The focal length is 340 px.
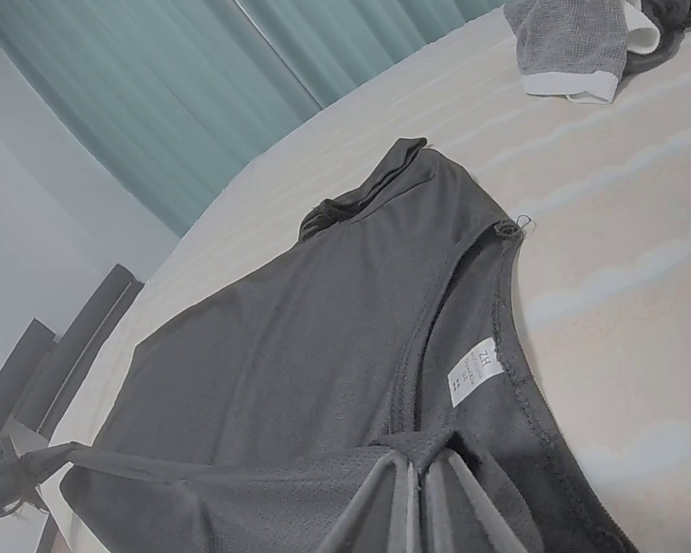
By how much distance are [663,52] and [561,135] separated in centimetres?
14.2

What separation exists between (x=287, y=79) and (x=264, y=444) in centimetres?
177.6

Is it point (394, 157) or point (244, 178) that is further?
point (244, 178)

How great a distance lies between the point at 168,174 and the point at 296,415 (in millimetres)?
2454

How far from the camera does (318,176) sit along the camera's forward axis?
1.875 feet

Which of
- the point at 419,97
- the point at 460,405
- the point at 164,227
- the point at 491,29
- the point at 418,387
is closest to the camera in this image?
the point at 460,405

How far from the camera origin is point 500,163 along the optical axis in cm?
24.7

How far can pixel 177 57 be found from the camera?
1615 millimetres

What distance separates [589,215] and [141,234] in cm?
277.7

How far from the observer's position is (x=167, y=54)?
160.5 centimetres

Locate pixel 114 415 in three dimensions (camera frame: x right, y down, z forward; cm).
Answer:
(-34.7, 20.0, 45.5)

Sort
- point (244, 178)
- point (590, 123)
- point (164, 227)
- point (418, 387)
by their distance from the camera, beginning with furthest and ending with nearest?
point (164, 227)
point (244, 178)
point (590, 123)
point (418, 387)

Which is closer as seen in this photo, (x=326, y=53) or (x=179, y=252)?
(x=179, y=252)

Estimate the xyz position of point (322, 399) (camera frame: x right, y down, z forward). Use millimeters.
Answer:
(-14, 71, 197)

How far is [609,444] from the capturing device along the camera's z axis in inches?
3.56

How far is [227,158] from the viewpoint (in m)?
2.04

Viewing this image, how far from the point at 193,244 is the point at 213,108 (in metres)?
1.22

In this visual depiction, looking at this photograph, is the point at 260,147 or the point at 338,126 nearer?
the point at 338,126

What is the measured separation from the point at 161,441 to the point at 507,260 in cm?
33.9

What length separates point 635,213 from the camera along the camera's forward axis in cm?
13.7

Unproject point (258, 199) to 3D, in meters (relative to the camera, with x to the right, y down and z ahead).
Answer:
(-0.202, -0.173, 0.783)

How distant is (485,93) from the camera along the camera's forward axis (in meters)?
0.37

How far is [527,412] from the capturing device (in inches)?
4.62
